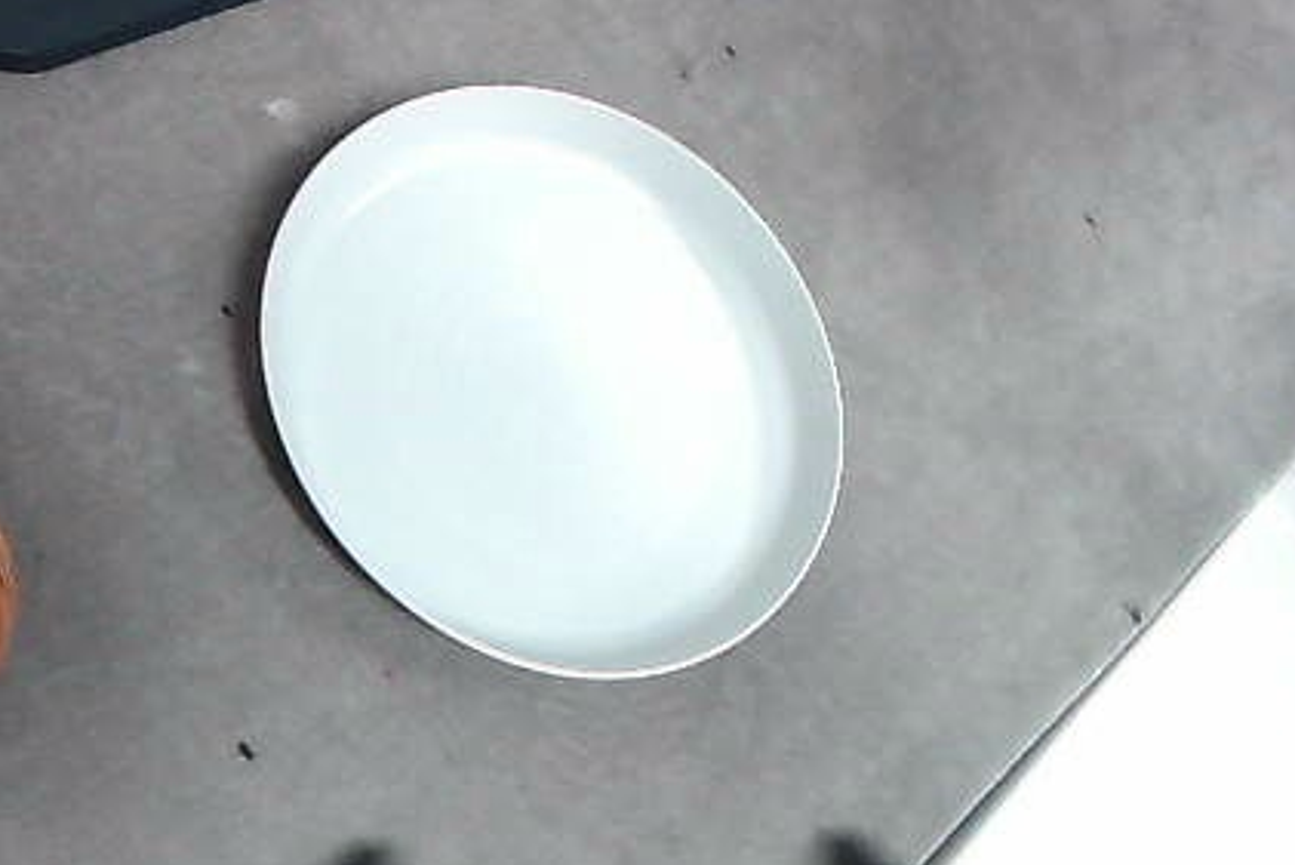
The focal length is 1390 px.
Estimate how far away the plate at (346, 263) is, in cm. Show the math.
Physical size ≈ 18.8 cm
Opposite edges: (323, 156), (776, 608)
Apparent size = √((776 − 323)² + (608 − 156)²) = 640 px
Depth = focal length × physical size / apparent size = 1390 × 18.8 / 640 = 40.8 cm
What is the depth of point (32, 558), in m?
0.348
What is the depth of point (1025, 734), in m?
0.469
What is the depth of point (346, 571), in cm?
38.3
